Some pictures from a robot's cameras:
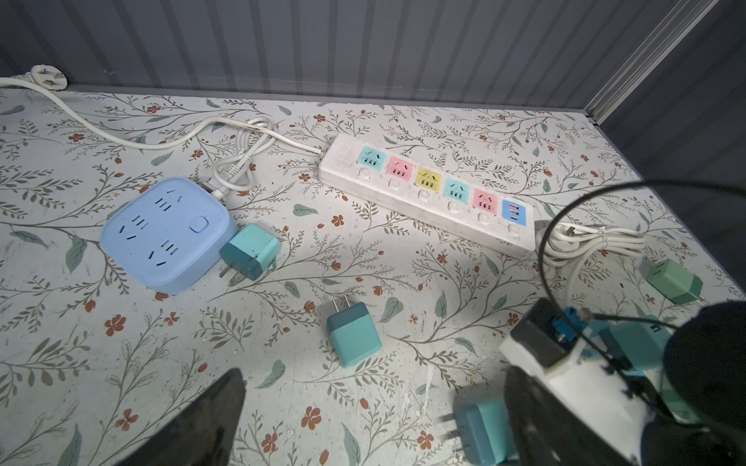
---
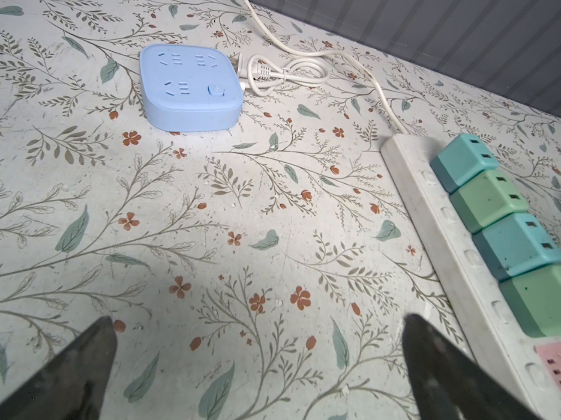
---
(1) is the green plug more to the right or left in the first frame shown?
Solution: Right.
